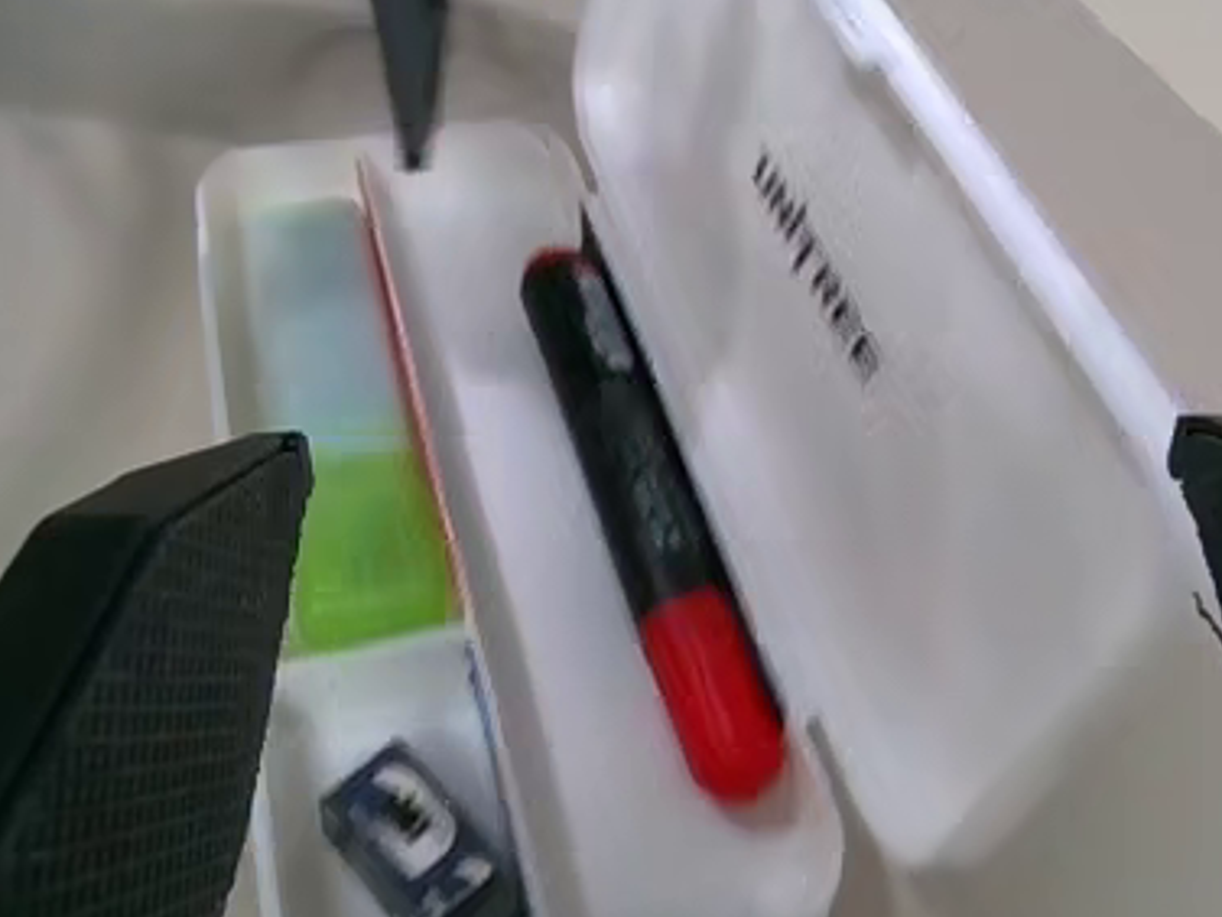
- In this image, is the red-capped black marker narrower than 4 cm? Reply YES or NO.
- YES
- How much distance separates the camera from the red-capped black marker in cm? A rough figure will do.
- 21 cm
